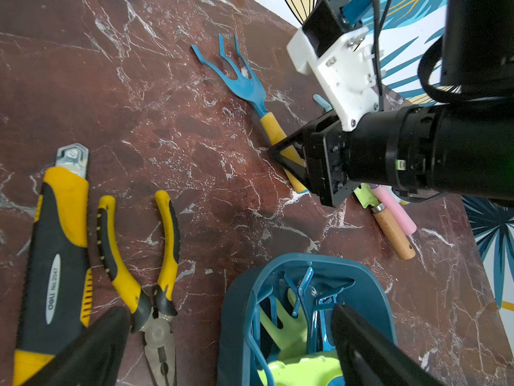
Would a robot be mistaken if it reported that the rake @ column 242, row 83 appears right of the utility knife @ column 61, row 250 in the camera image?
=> No.
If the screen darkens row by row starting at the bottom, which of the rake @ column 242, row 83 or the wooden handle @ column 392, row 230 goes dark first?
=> The wooden handle.
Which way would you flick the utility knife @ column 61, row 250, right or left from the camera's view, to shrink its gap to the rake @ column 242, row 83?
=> Right.
